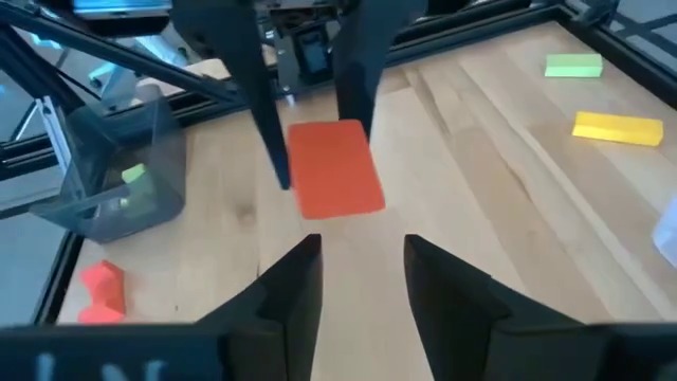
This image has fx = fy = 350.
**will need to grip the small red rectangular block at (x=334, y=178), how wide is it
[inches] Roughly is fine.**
Roughly 1 in.

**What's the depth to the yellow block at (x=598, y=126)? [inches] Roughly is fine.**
Roughly 14 in from the viewpoint.

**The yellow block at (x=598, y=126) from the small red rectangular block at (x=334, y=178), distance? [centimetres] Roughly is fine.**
It comes to 37 cm.

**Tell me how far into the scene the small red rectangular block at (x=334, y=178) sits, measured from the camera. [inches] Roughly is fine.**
Somewhere near 5 in.

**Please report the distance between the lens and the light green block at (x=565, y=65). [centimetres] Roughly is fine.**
That's 43 cm.

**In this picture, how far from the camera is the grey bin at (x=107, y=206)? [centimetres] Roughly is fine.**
Roughly 37 cm from the viewpoint.

